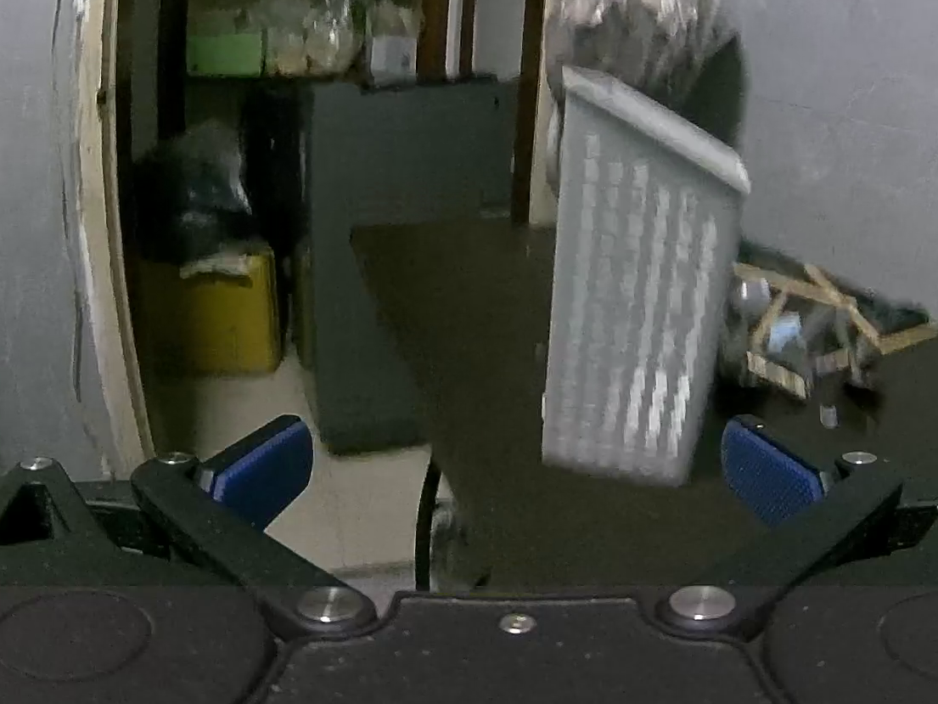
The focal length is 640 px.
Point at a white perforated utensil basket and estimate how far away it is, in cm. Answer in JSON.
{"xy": [654, 194], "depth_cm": 24.2}
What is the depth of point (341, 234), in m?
1.305
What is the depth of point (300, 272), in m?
1.484
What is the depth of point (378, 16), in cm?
200.4
